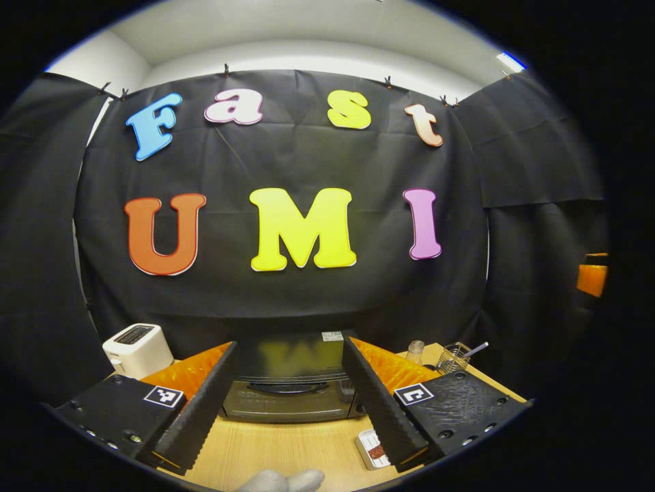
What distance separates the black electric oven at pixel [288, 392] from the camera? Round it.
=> Approximately 0.26 metres.
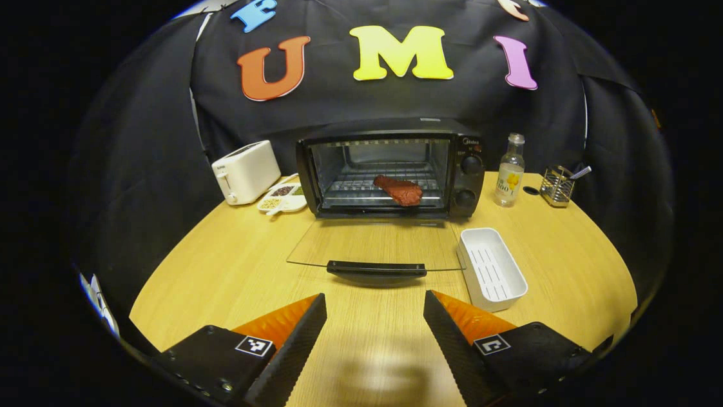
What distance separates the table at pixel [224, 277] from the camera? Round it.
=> Approximately 0.29 metres.
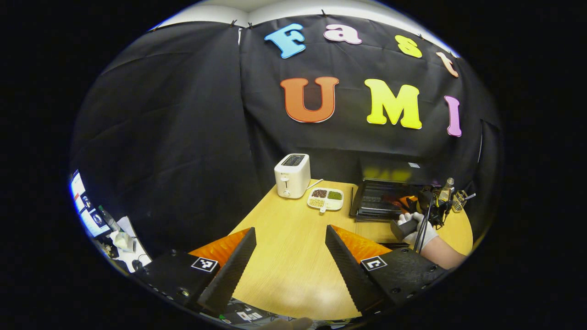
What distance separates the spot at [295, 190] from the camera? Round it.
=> Approximately 0.60 metres.
